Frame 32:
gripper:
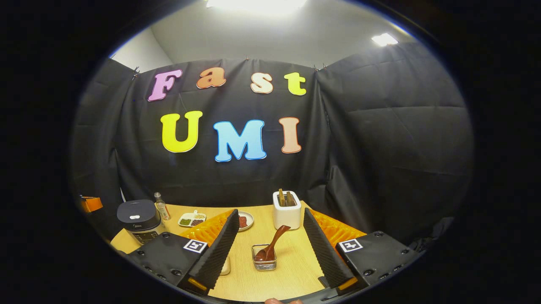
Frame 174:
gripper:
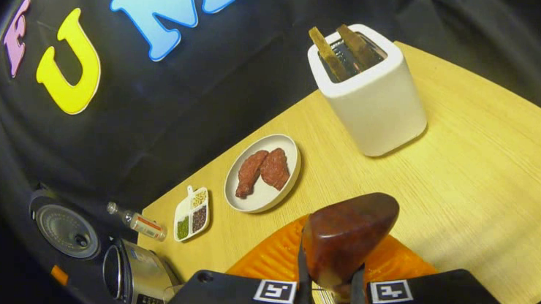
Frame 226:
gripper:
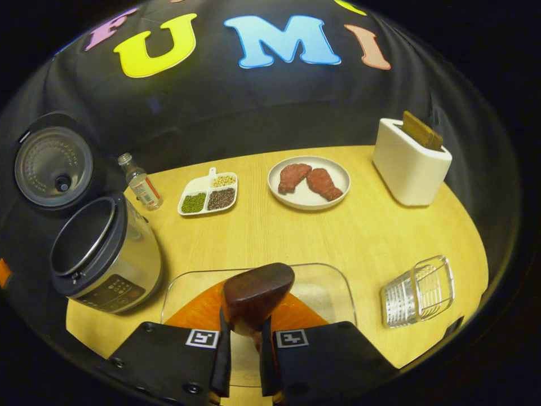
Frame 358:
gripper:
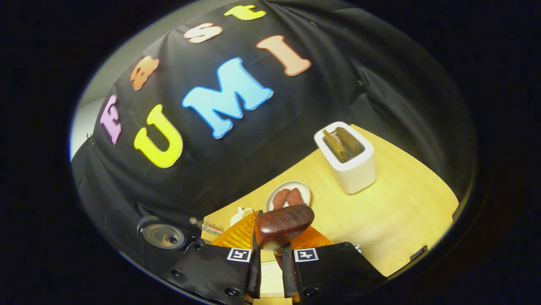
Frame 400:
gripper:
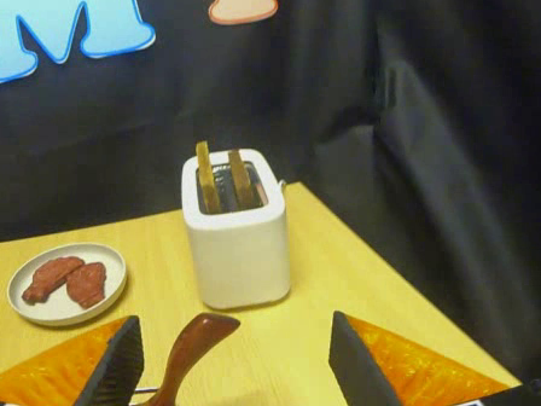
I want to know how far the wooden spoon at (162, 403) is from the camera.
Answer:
10.1 inches
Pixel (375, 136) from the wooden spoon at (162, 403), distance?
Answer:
33.6 inches
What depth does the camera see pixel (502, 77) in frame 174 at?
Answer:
16.1 inches
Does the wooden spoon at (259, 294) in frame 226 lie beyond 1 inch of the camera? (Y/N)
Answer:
Y
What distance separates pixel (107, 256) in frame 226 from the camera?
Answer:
6.3 inches
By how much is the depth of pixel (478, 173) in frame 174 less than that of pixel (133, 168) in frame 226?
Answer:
5.7 inches
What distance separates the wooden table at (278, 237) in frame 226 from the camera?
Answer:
13.5 inches
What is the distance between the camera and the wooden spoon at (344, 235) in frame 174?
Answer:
2.9 inches
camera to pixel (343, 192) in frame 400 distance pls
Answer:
38.7 inches
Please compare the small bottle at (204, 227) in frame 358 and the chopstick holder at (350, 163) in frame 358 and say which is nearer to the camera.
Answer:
the chopstick holder
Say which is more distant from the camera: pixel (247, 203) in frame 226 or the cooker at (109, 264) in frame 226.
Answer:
pixel (247, 203) in frame 226
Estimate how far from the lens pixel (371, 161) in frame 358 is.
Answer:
11.0 inches
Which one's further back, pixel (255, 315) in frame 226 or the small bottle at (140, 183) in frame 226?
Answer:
the small bottle at (140, 183) in frame 226
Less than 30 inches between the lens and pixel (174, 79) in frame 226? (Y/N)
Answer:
Y
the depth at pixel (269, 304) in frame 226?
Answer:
2.9 inches
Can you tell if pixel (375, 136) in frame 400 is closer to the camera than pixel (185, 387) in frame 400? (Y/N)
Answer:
N
